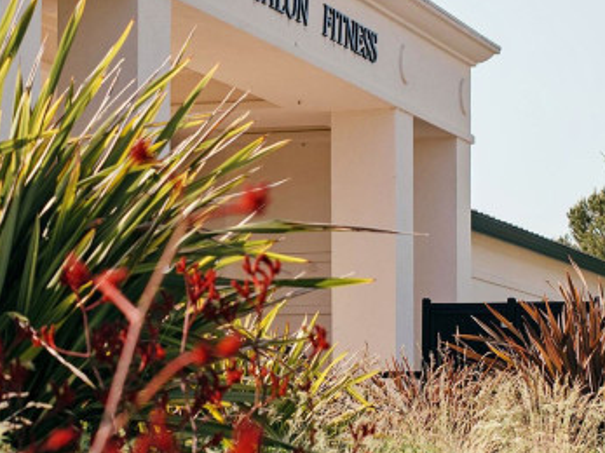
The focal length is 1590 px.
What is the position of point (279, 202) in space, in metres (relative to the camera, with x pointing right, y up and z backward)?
(-0.32, 0.33, -22.20)

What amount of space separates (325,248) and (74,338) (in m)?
15.7

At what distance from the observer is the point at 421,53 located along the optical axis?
790 inches

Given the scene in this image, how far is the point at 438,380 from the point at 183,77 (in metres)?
8.16

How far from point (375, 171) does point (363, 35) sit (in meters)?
1.78

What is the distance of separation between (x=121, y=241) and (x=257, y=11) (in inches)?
406

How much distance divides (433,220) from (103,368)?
15.6 meters

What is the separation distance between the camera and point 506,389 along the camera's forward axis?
29.8 feet

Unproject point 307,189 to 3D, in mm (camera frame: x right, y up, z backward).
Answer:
(71, 512, -21738)

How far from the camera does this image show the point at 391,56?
1919 centimetres

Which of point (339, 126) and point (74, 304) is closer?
point (74, 304)

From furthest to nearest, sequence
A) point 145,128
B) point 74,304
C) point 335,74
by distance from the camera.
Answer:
1. point 335,74
2. point 145,128
3. point 74,304

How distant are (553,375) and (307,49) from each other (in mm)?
7672

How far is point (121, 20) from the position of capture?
45.2ft

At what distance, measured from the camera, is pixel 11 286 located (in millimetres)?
5821

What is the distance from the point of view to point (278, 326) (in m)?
21.2

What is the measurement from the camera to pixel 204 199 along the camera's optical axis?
5.56 m

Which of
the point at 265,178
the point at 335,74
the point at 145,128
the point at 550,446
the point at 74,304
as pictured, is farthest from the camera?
the point at 265,178

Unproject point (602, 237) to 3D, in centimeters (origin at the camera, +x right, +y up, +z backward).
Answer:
(993, -37, -5284)

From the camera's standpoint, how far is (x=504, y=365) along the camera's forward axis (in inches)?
454

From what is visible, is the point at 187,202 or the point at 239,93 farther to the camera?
the point at 239,93

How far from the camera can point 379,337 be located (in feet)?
61.4

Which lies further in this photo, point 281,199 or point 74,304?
point 281,199
